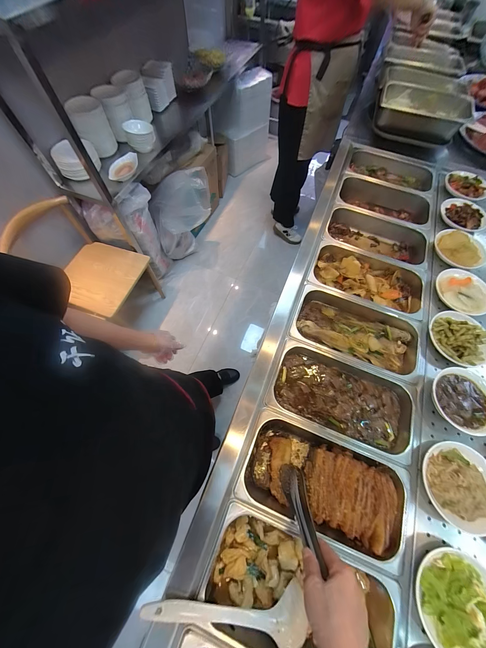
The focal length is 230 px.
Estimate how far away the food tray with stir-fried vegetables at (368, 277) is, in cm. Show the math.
Edges: (315, 261), (422, 298)
Physical size ≈ 33.0 cm
Apparent size = √((422 - 315)² + (298 - 261)²) = 113 px
Distance = focal length · physical size / apparent size = 230 · 33.0 / 113 = 67.2 cm
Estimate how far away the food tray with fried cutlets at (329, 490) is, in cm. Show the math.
Edges: (250, 453), (404, 522)
Physical size ≈ 34.8 cm
Apparent size = √((404 - 250)² + (522 - 453)²) = 169 px
Distance = focal length · physical size / apparent size = 230 · 34.8 / 169 = 47.4 cm
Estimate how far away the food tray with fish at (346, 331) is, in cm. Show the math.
Edges: (293, 315), (418, 360)
Physical size ≈ 34.5 cm
Apparent size = √((418 - 293)² + (360 - 315)²) = 133 px
Distance = focal length · physical size / apparent size = 230 · 34.5 / 133 = 59.7 cm
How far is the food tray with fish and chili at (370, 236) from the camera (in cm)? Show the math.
Edges: (329, 220), (426, 251)
Physical size ≈ 33.1 cm
Apparent size = √((426 - 329)² + (251 - 220)²) = 102 px
Distance = focal length · physical size / apparent size = 230 · 33.1 / 102 = 74.6 cm
